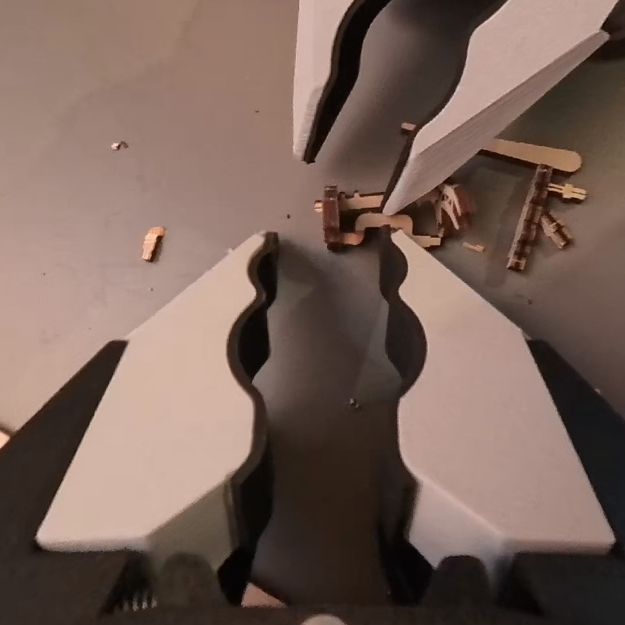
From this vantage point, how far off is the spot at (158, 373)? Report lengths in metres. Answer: 0.088 m
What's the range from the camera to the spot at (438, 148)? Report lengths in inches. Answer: 4.7 in
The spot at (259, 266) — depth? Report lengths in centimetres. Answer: 11.9 cm
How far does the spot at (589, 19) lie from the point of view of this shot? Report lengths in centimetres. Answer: 9.7 cm
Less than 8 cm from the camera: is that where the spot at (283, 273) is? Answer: no
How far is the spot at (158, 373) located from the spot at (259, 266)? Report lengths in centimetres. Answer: 4.0 cm
